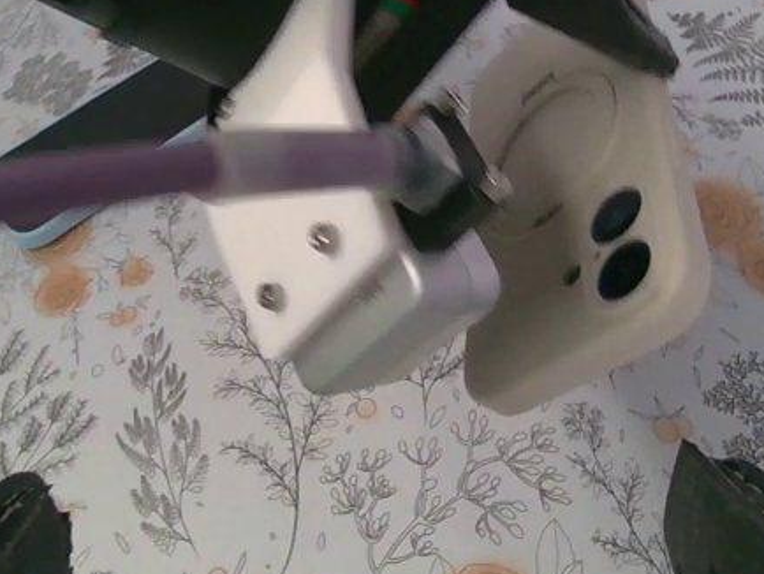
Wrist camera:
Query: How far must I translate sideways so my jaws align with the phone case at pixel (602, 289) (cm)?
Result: Maybe 5.3 cm to the right.
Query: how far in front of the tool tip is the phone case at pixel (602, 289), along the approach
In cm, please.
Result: 9.0 cm or so.
